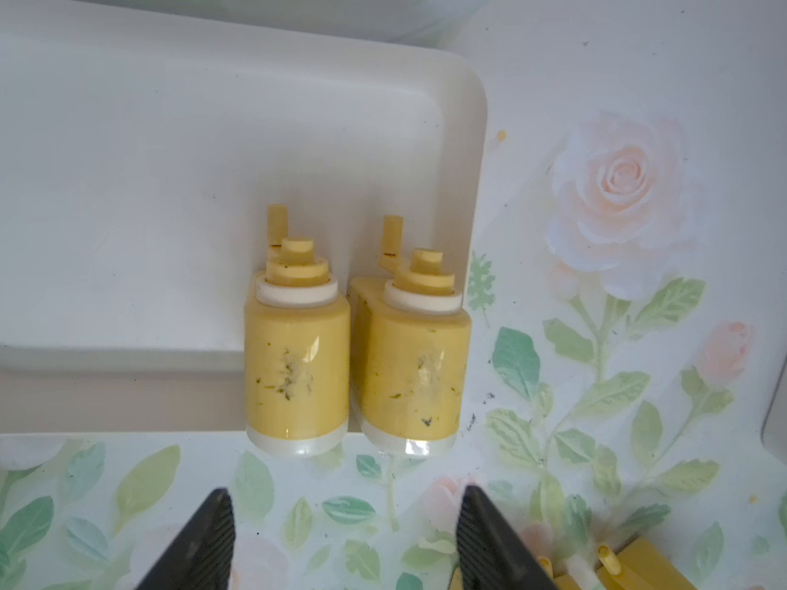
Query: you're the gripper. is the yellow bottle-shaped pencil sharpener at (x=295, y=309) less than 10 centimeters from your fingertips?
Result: Yes.
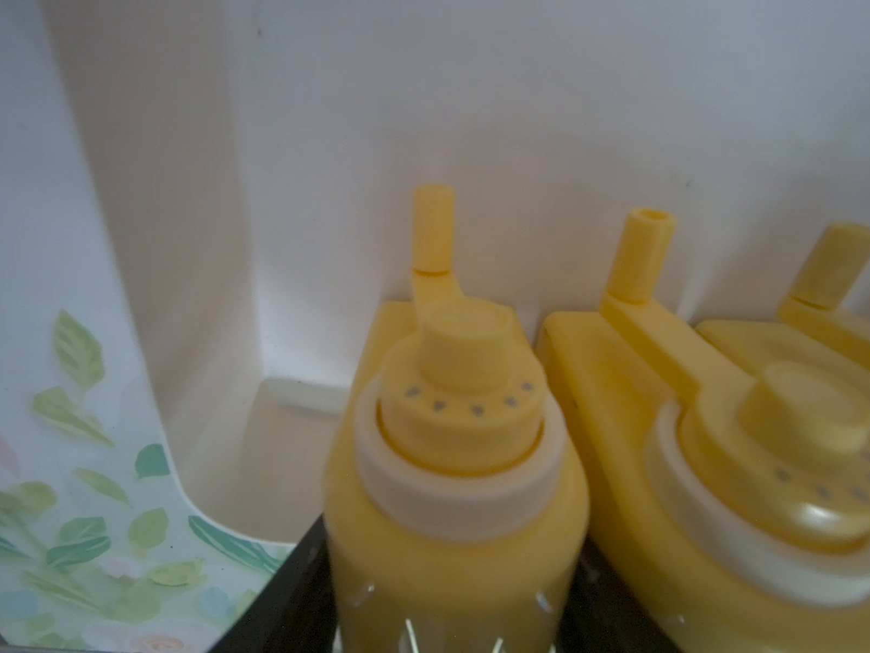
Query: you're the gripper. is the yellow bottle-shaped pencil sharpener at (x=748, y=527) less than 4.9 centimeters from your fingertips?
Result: No.
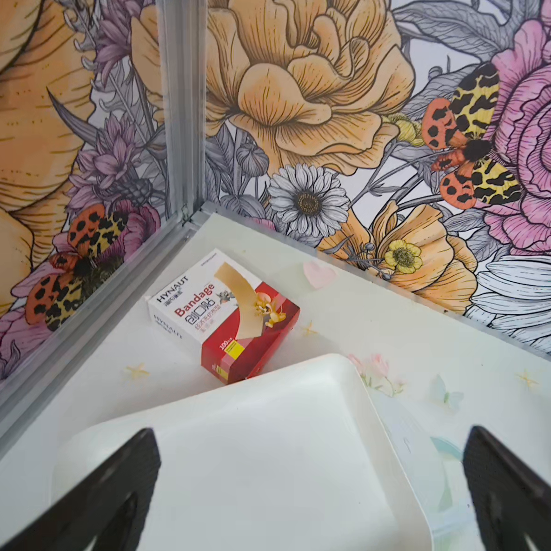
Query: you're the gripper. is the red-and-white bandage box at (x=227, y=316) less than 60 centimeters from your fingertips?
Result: Yes.
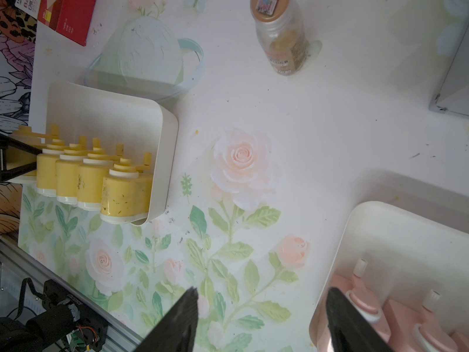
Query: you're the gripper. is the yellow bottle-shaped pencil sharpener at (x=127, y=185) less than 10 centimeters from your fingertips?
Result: No.
